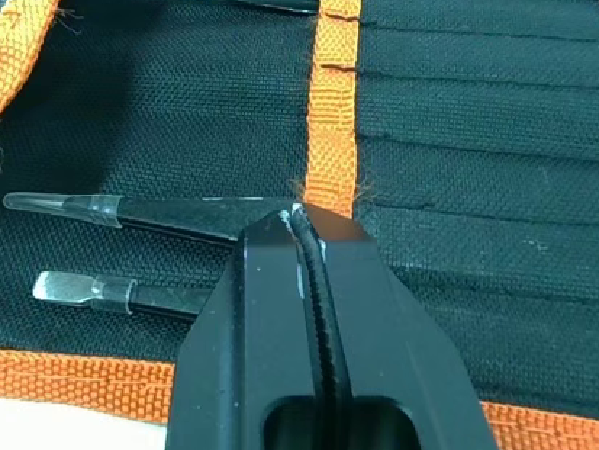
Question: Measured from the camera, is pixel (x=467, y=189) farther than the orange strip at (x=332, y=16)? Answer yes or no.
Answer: No.

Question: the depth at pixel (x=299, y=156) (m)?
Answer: Around 0.114 m.

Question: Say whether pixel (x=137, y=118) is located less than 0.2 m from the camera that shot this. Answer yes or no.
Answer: Yes.

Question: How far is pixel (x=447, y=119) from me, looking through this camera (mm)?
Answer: 117 mm from the camera.

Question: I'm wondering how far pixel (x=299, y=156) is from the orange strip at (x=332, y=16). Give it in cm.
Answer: It's about 4.0 cm.

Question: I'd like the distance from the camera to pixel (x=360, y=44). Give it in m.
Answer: Its depth is about 0.128 m.

